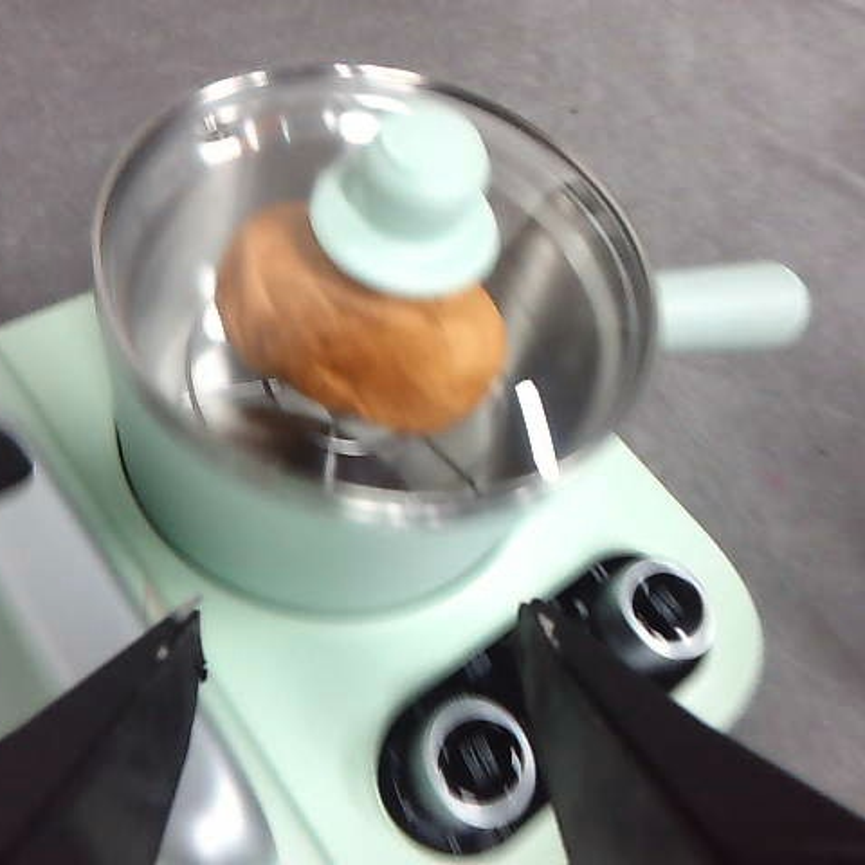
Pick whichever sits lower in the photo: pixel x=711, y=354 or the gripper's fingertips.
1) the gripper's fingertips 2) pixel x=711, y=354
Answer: 1
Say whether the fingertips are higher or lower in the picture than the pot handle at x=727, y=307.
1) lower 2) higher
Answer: 1
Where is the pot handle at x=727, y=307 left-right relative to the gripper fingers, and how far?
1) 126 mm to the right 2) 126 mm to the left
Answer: 1
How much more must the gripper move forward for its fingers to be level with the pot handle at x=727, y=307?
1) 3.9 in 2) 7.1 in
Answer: 2
